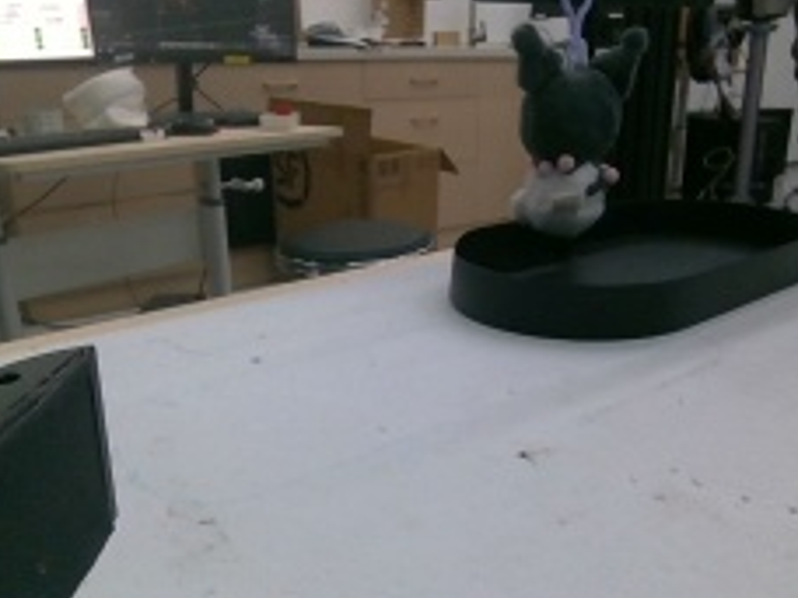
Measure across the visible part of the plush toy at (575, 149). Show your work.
Physical size ≈ 11.1 cm
Endpoints: (572, 236), (578, 65)
Size in the image = √((578 - 572)² + (236 - 65)²) = 171 px
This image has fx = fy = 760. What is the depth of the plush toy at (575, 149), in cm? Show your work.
Depth = focal length · physical size / size in the image = 760 · 11.1 / 171 = 49.3 cm
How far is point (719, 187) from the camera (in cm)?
357.5
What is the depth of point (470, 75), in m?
3.05
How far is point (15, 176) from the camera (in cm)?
131.6
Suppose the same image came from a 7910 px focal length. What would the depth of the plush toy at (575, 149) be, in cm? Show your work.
Depth = focal length · physical size / size in the image = 7910 · 11.1 / 171 = 513.5 cm
